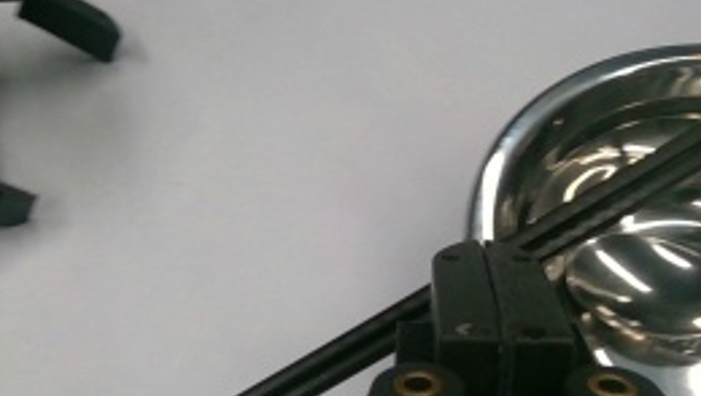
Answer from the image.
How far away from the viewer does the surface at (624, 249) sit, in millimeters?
Roughly 171 millimeters.
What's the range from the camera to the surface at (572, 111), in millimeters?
It's about 170 millimeters away.
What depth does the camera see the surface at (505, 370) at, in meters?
0.072 meters from the camera.
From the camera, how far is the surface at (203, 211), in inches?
Approximately 9.3 inches.
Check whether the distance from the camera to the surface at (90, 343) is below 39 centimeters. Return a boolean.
True
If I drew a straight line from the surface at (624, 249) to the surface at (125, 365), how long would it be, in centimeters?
Around 16.6 centimeters.
